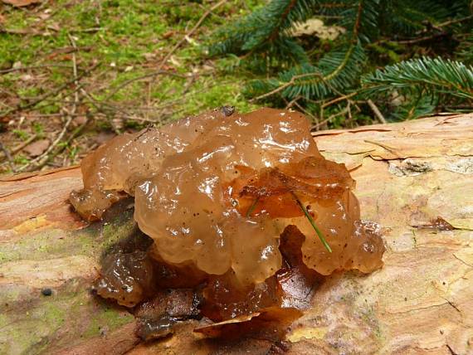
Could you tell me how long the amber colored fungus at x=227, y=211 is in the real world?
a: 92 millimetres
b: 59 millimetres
a: 92 millimetres
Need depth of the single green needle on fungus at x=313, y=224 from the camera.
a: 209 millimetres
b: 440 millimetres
a: 209 millimetres
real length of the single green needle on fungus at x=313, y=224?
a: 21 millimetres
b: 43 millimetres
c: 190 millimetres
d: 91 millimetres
a: 21 millimetres
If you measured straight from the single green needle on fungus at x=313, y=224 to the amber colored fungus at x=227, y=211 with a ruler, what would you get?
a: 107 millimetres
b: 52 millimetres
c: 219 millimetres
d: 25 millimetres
d: 25 millimetres
